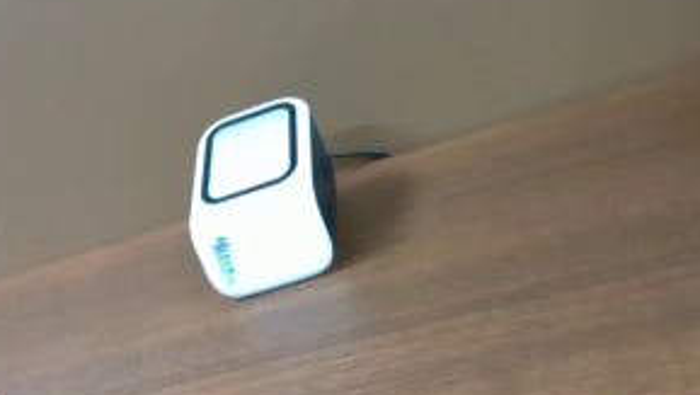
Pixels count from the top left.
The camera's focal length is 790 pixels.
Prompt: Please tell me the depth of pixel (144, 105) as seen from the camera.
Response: Around 652 mm.

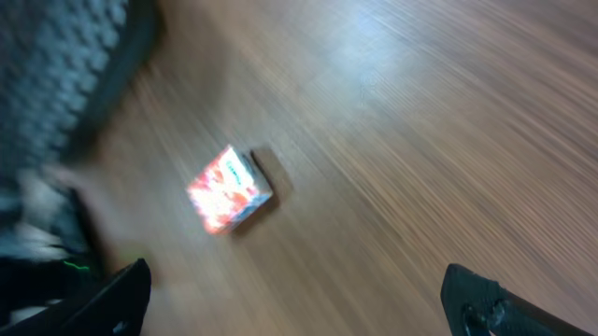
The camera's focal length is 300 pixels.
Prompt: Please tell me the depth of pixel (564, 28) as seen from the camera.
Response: Around 175 mm.

